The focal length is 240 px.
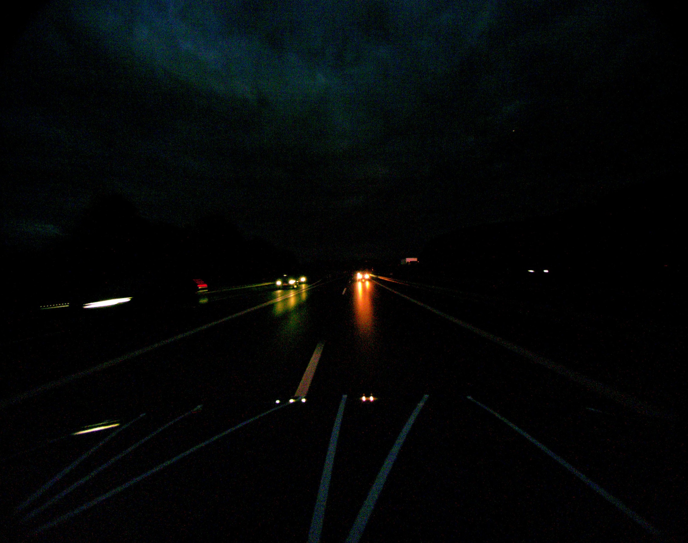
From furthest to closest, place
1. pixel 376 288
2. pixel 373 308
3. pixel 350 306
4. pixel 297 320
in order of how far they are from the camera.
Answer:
1. pixel 376 288
2. pixel 350 306
3. pixel 373 308
4. pixel 297 320

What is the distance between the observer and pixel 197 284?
33.8 feet

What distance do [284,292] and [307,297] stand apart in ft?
16.0

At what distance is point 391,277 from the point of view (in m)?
27.5

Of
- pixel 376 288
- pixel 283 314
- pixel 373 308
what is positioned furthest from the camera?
pixel 376 288

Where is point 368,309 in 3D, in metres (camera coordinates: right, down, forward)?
(1.01, 1.53, 10.57)

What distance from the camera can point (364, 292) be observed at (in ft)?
61.2

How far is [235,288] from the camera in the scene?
2153cm

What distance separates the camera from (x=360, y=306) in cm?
1160

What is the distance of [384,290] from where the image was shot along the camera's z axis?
1980 cm

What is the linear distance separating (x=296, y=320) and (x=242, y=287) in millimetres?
16901

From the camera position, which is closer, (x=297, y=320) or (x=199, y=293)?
(x=297, y=320)

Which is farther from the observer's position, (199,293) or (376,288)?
(376,288)

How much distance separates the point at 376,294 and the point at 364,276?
28205 mm

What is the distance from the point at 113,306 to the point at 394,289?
16908 millimetres

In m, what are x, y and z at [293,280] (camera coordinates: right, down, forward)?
(-5.68, 0.72, 26.41)

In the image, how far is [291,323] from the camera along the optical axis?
26.2 feet

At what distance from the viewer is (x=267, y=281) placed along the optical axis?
3730 cm

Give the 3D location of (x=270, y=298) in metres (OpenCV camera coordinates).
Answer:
(-5.01, 1.63, 16.26)

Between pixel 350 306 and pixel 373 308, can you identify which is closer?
pixel 373 308

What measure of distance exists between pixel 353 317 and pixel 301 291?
43.8 feet

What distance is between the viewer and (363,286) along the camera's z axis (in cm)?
2494

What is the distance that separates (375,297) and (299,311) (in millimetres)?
6041
